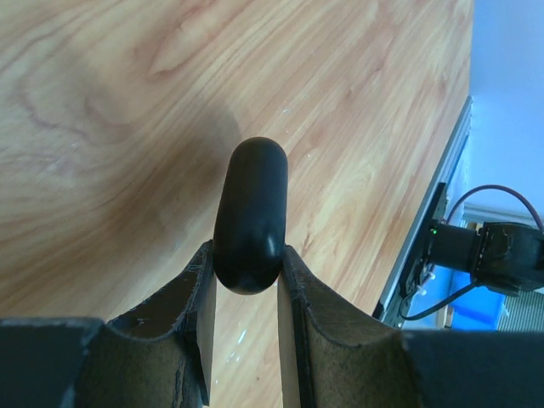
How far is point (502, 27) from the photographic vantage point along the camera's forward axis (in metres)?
0.59

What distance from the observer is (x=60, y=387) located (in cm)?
3.0

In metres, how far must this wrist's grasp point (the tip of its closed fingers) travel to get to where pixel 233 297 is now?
0.06

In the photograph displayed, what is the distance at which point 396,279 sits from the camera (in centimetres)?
49.1

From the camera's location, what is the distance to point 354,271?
1.121 ft

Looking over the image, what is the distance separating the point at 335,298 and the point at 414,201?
1.385 feet

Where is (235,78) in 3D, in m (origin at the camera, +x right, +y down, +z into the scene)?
(-0.017, -0.056, 0.163)

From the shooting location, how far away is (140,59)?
0.12 meters

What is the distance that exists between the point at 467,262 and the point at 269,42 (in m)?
0.46

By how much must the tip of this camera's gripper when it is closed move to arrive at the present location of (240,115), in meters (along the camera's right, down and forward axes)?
(-0.005, -0.060, 0.022)

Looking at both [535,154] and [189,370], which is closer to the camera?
[189,370]

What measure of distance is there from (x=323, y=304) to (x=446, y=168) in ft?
1.99

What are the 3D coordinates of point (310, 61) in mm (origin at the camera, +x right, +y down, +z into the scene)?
(22, -82, 213)

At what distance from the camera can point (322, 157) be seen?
0.25 m

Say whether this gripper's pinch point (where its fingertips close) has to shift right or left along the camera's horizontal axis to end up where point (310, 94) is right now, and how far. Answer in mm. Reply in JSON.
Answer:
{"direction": "right", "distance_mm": 32}

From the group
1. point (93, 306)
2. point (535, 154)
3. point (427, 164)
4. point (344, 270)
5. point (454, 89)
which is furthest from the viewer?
point (535, 154)

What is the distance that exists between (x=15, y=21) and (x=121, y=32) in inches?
1.23

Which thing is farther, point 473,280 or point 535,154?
point 535,154

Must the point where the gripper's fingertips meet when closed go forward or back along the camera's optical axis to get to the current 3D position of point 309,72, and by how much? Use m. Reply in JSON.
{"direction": "forward", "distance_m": 0.066}

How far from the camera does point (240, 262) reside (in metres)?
0.11

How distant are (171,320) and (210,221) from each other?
0.10 m

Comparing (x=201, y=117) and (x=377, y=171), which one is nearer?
(x=201, y=117)

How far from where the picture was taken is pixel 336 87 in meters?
0.24

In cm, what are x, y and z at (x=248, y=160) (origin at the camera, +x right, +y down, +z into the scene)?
(-0.9, -1.6, 13.2)

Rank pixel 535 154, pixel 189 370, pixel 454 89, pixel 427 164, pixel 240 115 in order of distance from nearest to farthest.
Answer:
1. pixel 189 370
2. pixel 240 115
3. pixel 427 164
4. pixel 454 89
5. pixel 535 154

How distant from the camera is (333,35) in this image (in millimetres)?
229

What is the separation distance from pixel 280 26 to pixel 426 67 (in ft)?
0.94
